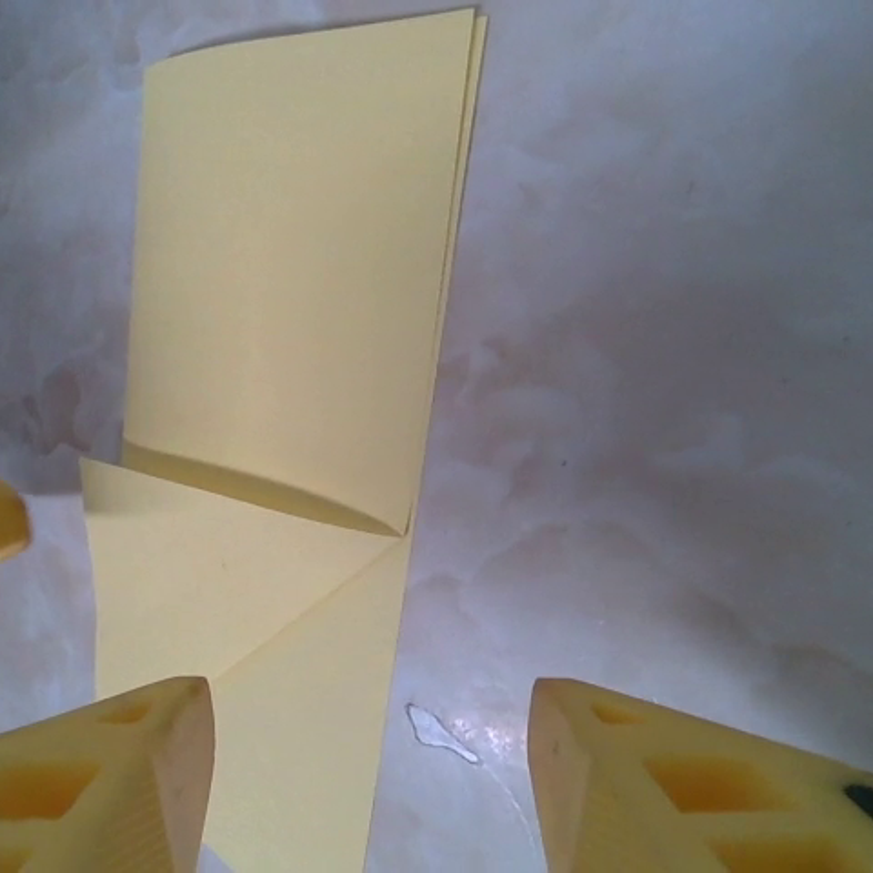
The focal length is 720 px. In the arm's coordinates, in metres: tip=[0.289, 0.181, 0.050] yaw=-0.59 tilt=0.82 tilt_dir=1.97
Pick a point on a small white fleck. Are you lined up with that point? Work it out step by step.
Small white fleck: at (441, 733)
Where the gripper would land if it went straight down: (527, 642)
Offset right in the image ≈ -0.019 m
Offset up in the image ≈ -0.021 m
Image right, in the arm's axes = (cos(yaw), sin(yaw)) = (cos(-0.59), sin(-0.59)) = (0.831, -0.556)
Image up, in the arm's axes = (-sin(yaw), cos(yaw)) = (0.556, 0.831)
Move = offset right × image right + offset up × image up = -0.019 × (0.831, -0.556) + (-0.021) × (0.556, 0.831) = (-0.027, -0.007) m
Target = tip + move = (0.289, 0.181) + (-0.027, -0.007) = (0.262, 0.174) m
Distance to move = √((-0.027)² + (-0.007)²) = 0.028 m
Lined up (within 0.02 m)? 0.028 ≥ 0.02, so no
